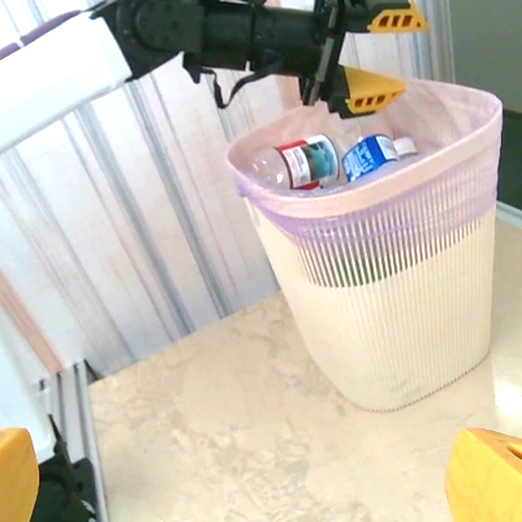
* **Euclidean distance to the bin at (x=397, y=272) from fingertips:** 411 mm
